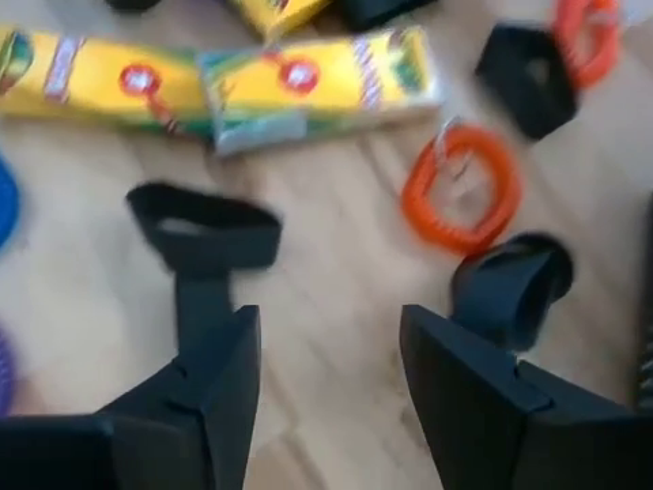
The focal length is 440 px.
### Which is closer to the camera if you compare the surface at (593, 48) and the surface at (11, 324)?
The surface at (11, 324).

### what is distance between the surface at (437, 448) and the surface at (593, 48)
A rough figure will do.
211 mm.

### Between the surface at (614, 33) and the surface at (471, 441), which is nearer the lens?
The surface at (471, 441).

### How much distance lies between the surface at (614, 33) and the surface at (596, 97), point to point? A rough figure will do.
31 mm.

